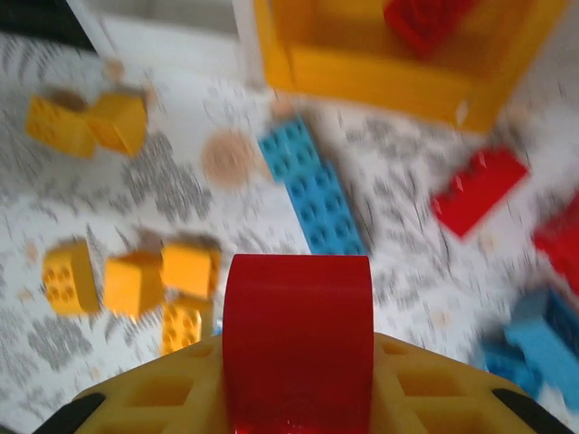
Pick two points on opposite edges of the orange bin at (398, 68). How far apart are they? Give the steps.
Physical span ≈ 12.1 cm
Opposite edges: (264, 66), (528, 66)
Span in pixels = 528 - 264 = 264 px
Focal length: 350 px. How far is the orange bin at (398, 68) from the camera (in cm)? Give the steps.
Depth = focal length * physical span / span in pixels = 350 * 12.1 / 264 = 16.0 cm
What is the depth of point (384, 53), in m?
0.207
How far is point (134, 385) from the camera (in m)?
0.066
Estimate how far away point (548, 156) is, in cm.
19.3
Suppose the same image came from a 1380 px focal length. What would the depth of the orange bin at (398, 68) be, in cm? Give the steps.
Depth = focal length * physical span / span in pixels = 1380 * 12.1 / 264 = 63.2 cm
